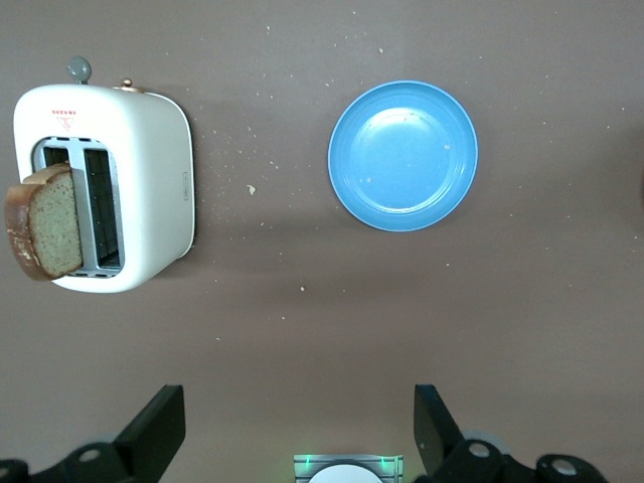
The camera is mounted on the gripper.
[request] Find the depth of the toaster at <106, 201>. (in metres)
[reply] about 0.435 m
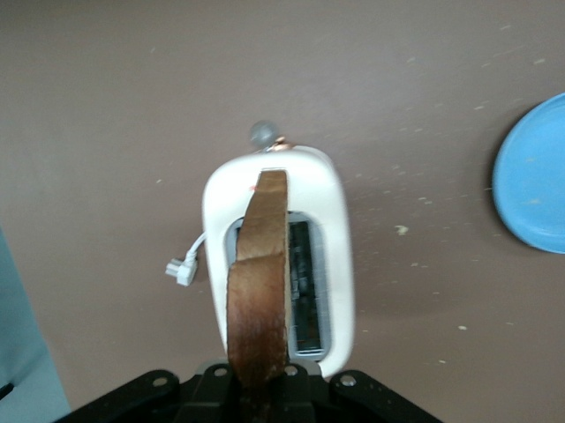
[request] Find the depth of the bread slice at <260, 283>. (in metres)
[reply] about 0.118 m
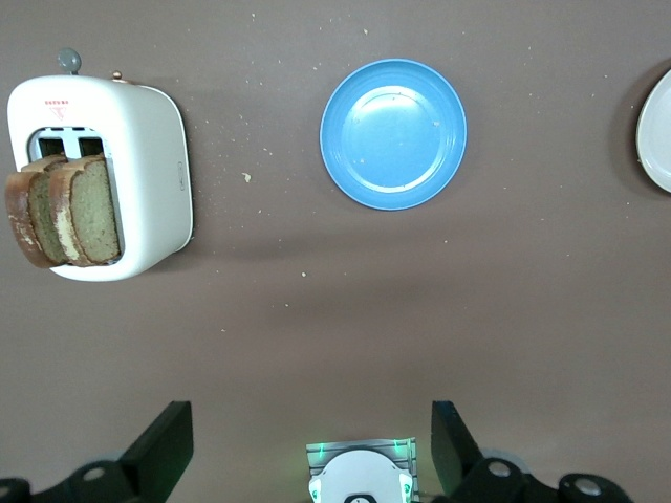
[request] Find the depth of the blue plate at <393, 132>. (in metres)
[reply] about 0.563 m
